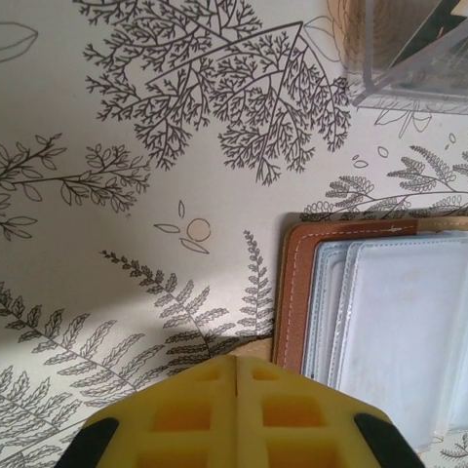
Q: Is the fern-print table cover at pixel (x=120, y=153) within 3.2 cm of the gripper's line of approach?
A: no
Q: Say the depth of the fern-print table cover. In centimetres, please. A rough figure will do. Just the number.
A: 10
